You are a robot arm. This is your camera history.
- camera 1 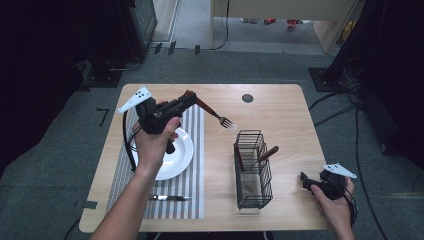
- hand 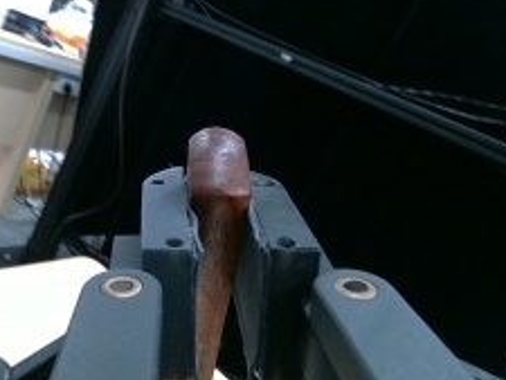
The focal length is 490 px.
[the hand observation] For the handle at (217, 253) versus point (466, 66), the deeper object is point (466, 66).
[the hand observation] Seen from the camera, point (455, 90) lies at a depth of 1.191 m.
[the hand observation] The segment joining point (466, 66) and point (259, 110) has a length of 0.500 m.
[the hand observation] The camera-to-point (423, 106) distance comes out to 1.189 m.
